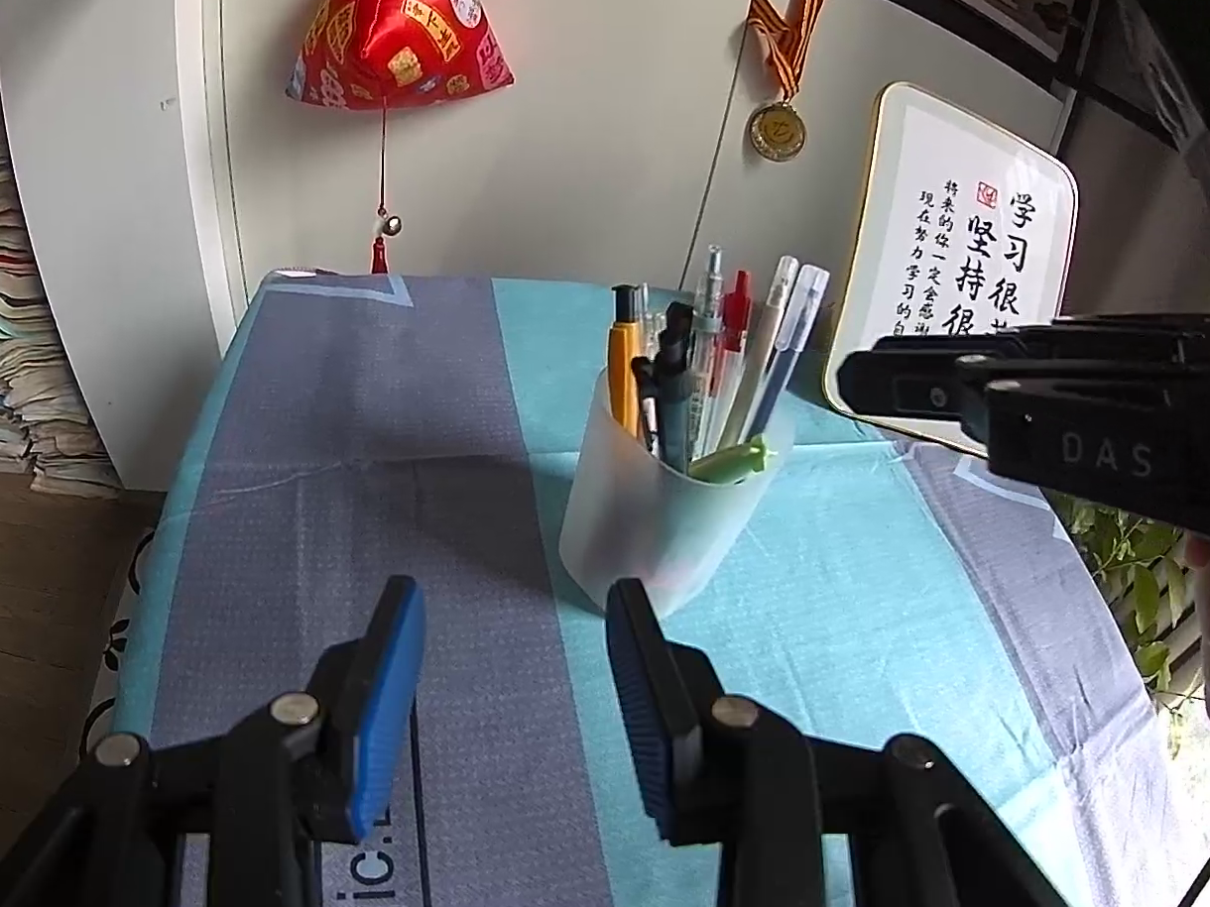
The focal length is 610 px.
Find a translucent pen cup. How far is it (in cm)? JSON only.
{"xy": [638, 516], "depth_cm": 21.2}
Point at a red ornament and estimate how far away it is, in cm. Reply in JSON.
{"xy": [401, 34], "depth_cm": 35.7}
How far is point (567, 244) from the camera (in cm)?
65.9
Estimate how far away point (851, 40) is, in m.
0.483
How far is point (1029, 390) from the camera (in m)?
0.087
